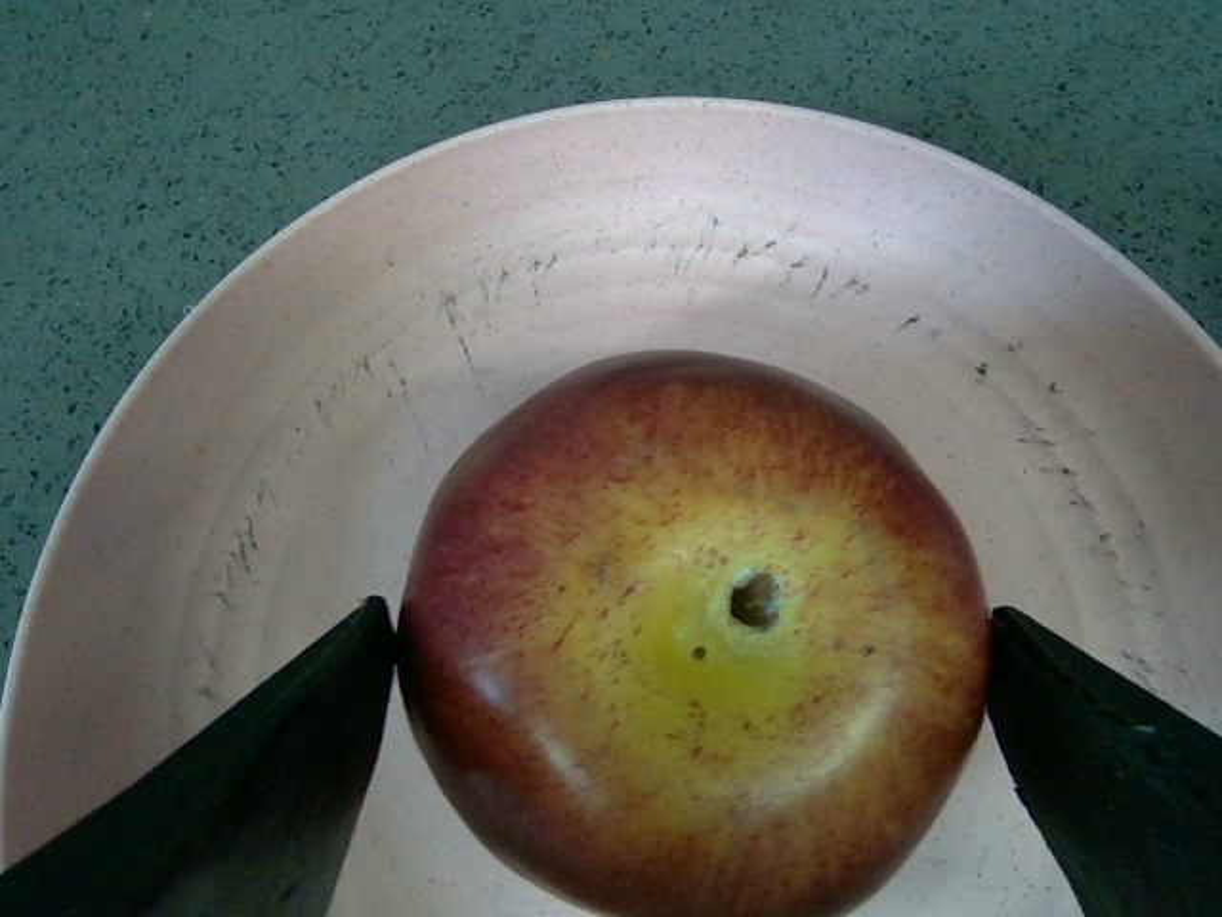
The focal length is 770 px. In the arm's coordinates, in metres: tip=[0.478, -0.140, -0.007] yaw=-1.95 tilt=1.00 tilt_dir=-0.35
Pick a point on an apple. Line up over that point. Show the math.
Apple: pixel (692, 652)
Going straight down, the gripper lands at: (676, 630)
Gap right in the image ≈ 0.000 m
Gap up in the image ≈ -0.009 m
Image right, in the arm's axes = (cos(yaw), sin(yaw)) = (cos(-1.95), sin(-1.95)) = (-0.370, -0.929)
Image up, in the arm's axes = (-sin(yaw), cos(yaw)) = (0.929, -0.370)
Move = gap right × image right + gap up × image up = 0.000 × (-0.370, -0.929) + (-0.009) × (0.929, -0.370) = (-0.008, 0.003) m
Goal = tip + move = (0.478, -0.140) + (-0.008, 0.003) = (0.470, -0.137) m
Length of the move = √((-0.008)² + 0.003²) = 0.009 m
Lined up before moving (within 0.02 m)? 0.009 < 0.02, so yes
